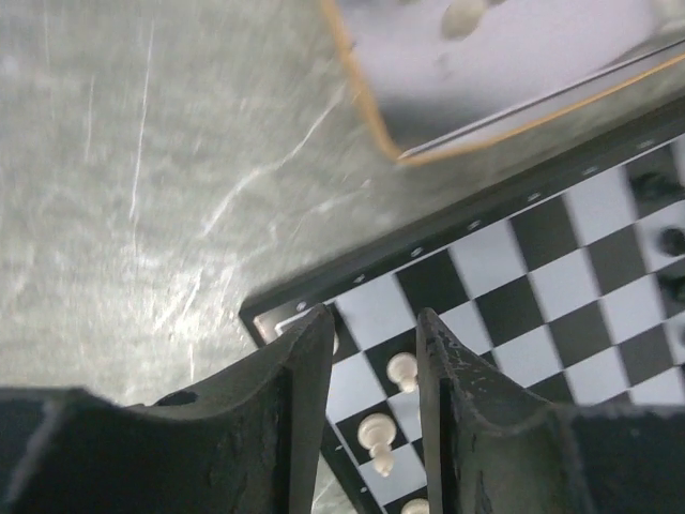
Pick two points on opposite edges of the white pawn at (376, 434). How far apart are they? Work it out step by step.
Real size ≈ 3.0 cm
Edges: (376, 413), (376, 470)
Apparent size = 470 - 413 = 57 px
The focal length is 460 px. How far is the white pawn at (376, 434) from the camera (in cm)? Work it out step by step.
Depth = focal length × real size / apparent size = 460 × 3.0 / 57 = 24.2 cm
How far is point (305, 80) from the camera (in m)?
0.219
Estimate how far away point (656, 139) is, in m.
0.233
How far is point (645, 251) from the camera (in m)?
0.247
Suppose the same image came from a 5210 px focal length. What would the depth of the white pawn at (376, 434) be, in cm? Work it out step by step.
Depth = focal length × real size / apparent size = 5210 × 3.0 / 57 = 274.2 cm
